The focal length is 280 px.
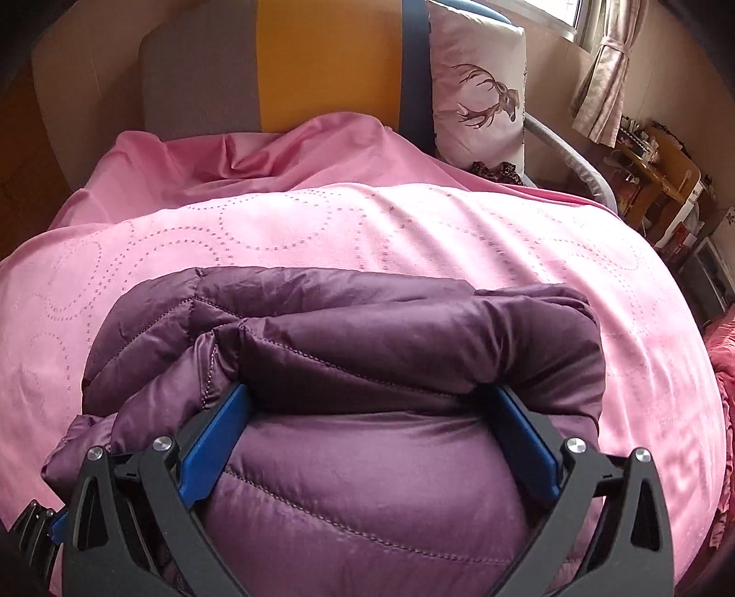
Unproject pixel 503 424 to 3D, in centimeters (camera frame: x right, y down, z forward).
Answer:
(5.1, 4.3, 9.1)

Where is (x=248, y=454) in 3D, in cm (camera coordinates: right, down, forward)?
(-4.3, 5.2, 8.5)

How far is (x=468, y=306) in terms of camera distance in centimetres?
9.9

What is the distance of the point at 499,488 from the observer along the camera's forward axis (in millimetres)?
74

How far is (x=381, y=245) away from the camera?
0.184 m

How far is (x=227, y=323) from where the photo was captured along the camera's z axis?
0.361 feet

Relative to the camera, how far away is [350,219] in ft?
0.644

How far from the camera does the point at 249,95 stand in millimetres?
513

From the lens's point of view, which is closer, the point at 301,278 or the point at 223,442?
the point at 223,442

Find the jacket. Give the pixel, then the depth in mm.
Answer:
(368, 459), 83 mm

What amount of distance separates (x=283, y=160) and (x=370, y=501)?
2.119 ft

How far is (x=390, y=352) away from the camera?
0.094 meters

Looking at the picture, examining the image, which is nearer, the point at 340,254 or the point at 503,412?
the point at 503,412

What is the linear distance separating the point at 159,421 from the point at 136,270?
151 mm

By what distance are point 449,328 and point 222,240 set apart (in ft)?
0.555

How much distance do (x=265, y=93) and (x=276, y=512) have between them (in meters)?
0.784

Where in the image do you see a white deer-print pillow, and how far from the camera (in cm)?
[478,92], 49.6 cm

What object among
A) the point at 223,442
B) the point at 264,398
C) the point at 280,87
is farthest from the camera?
the point at 280,87

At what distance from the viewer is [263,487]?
74mm
